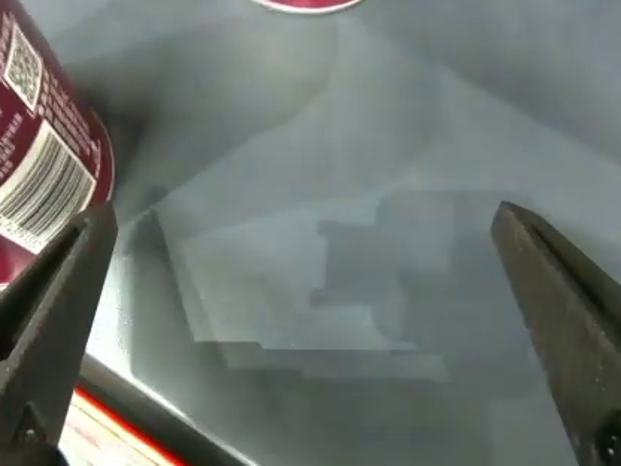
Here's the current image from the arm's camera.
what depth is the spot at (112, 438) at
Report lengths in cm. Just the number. 12.6
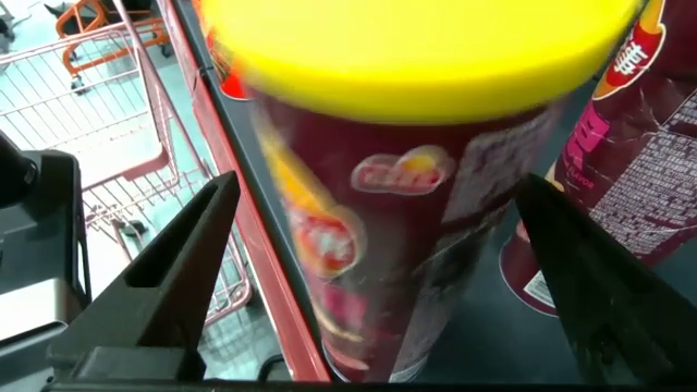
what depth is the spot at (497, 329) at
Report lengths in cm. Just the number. 22.2
